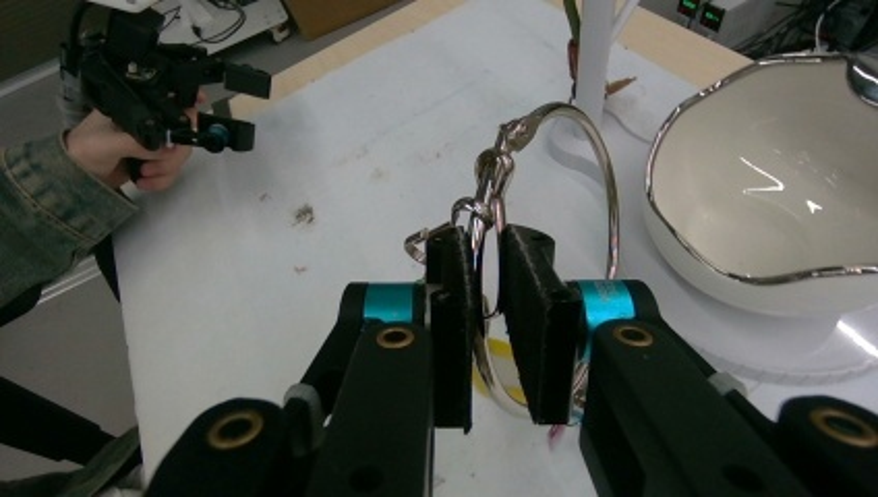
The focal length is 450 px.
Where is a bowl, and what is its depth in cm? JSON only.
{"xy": [761, 206], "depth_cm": 28.2}
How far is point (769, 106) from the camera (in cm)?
24.8
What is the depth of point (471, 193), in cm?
36.4
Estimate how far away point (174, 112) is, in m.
0.328
